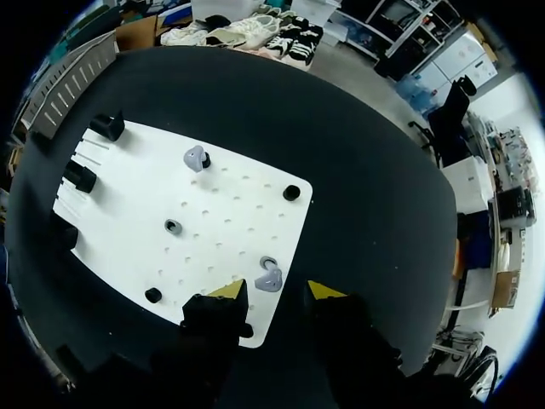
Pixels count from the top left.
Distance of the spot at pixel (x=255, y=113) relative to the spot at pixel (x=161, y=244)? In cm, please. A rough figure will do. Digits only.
16

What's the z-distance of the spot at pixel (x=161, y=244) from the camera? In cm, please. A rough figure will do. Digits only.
12

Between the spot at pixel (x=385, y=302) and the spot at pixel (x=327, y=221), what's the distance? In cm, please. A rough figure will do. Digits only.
13

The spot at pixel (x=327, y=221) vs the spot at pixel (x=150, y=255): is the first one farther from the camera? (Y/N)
Y

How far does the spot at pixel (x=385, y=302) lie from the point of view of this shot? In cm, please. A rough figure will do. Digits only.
17

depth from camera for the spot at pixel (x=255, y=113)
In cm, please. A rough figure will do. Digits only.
17

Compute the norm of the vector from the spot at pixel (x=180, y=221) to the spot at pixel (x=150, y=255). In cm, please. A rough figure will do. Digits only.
4

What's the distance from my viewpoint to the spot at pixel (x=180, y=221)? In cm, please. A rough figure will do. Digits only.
13

